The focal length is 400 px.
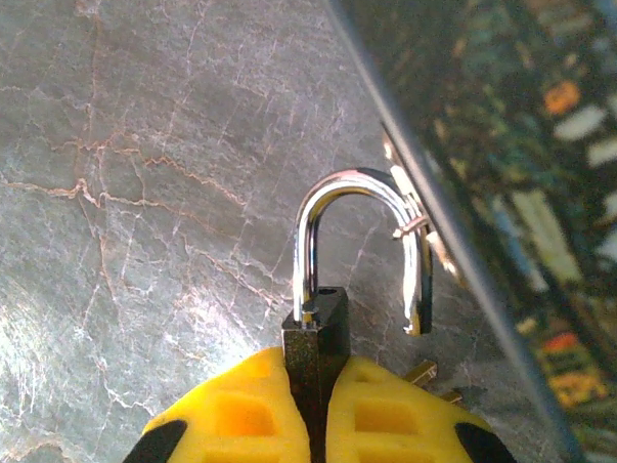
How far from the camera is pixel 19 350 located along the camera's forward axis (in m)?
0.16

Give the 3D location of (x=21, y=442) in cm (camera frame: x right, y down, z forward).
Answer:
(-10.8, 8.0, 15.5)

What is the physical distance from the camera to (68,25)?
0.15 m

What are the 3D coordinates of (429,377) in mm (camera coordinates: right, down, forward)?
(32, 38, 104)

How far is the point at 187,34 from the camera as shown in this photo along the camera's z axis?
5.35 inches

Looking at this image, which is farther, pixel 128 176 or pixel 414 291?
pixel 128 176

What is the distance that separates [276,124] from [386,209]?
0.04 m

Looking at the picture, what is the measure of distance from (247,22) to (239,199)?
0.06 metres

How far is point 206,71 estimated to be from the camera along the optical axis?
133 millimetres

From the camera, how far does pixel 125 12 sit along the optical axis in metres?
0.14

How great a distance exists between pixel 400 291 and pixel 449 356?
21 millimetres

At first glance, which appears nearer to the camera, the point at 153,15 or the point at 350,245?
the point at 350,245

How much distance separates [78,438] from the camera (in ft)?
0.48

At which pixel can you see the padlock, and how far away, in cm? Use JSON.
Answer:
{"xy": [316, 338], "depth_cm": 7.7}

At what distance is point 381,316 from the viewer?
0.11 metres

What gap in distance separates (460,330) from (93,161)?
13.7 cm

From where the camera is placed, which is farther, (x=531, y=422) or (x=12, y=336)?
(x=12, y=336)

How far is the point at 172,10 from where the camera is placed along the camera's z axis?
5.45 inches
